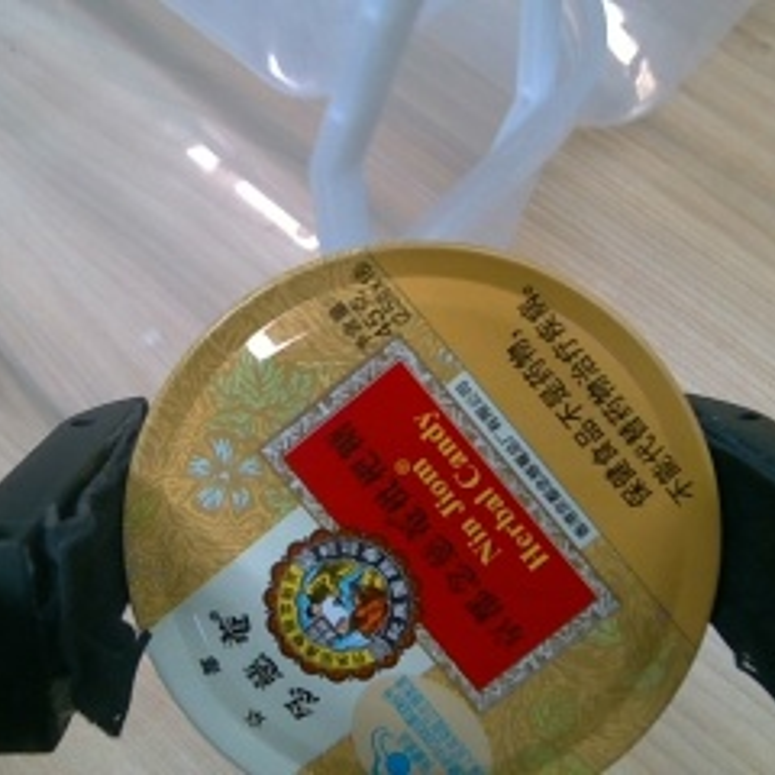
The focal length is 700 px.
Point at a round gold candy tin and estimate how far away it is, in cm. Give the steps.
Position in the image: (421, 508)
Endpoints: (127, 508), (715, 508)
Apparent size = 715 - 127 = 588 px
Actual size ≈ 6.3 cm
Depth = focal length × actual size / apparent size = 700 × 6.3 / 588 = 7.5 cm
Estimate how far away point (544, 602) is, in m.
0.07
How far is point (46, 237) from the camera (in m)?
0.25
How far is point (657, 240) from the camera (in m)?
0.24
